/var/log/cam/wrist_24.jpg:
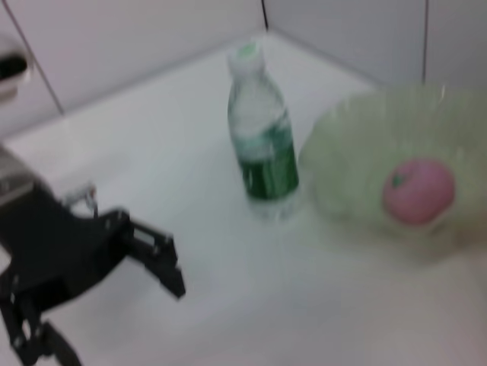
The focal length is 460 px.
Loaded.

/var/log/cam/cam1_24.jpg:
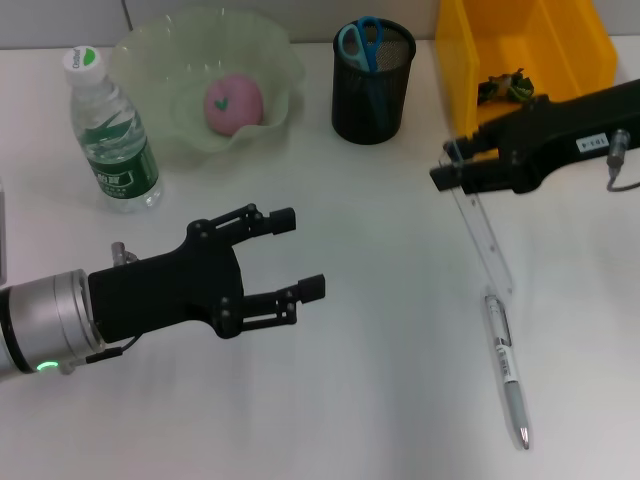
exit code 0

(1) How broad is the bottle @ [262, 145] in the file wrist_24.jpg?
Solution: 5.6 cm.
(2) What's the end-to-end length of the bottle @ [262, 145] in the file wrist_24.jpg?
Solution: 15.4 cm.
